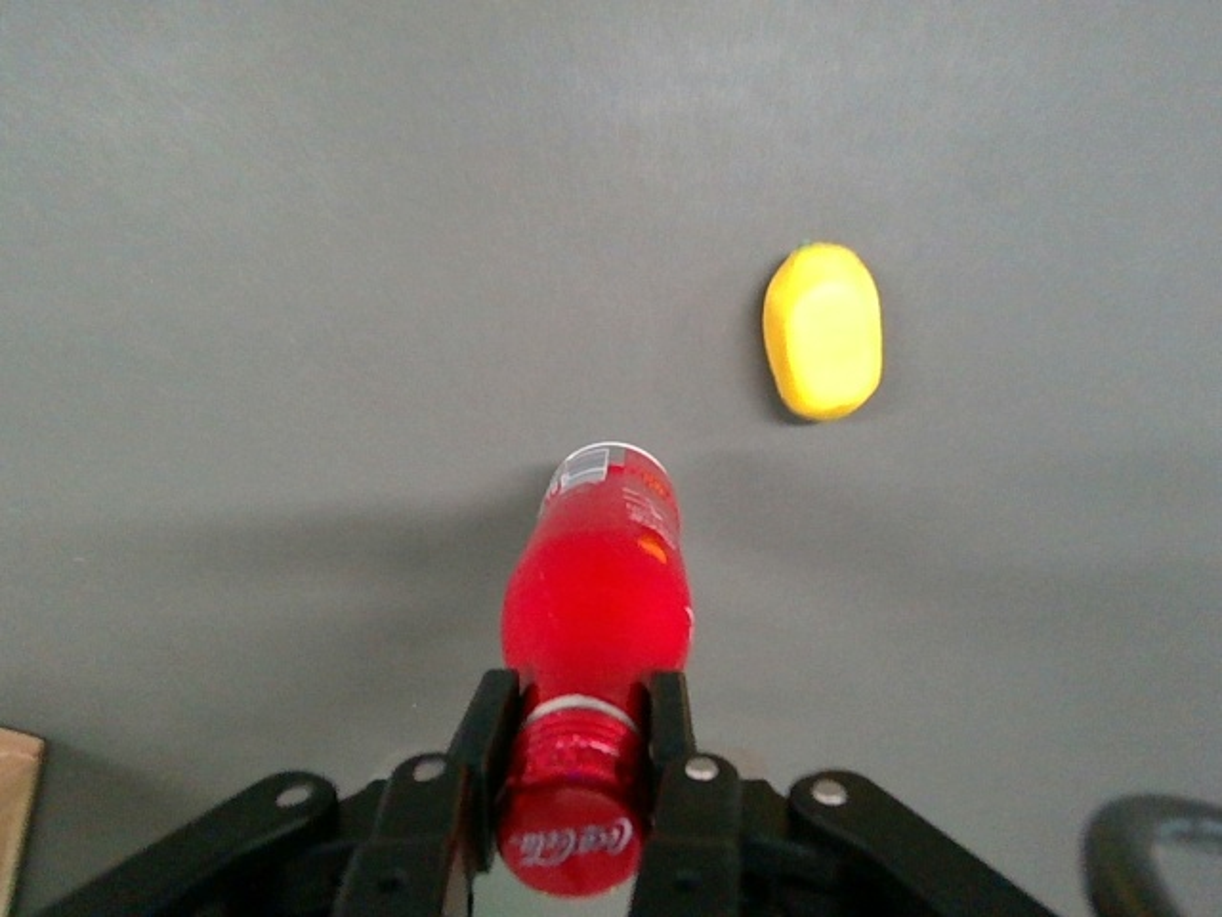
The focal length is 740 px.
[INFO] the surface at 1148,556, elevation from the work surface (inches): 0.0
